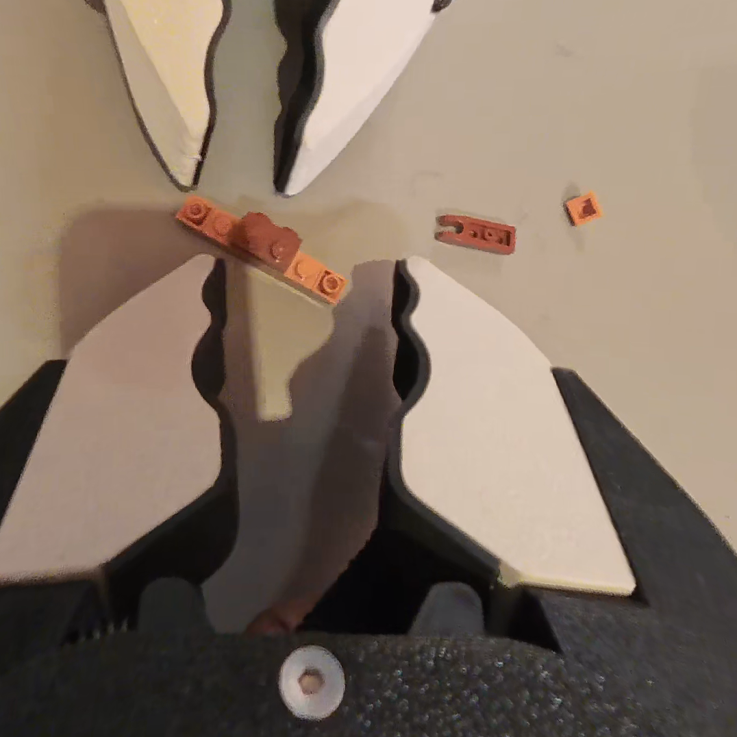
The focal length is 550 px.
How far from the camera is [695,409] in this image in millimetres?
180

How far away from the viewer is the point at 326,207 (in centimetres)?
15.2

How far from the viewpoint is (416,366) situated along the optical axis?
0.330 feet

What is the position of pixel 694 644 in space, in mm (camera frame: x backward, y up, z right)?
(-65, -27, 33)

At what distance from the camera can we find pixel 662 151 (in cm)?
18.6

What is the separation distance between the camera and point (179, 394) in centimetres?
8.5

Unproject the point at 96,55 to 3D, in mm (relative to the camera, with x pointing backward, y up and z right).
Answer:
(-137, 88, -77)

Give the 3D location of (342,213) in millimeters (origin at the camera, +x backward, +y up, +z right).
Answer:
(-154, 46, -9)

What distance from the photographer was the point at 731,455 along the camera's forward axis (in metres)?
0.182

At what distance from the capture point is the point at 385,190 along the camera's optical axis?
0.519ft

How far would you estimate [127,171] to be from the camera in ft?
0.450

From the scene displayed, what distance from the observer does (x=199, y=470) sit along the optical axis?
2.92 inches
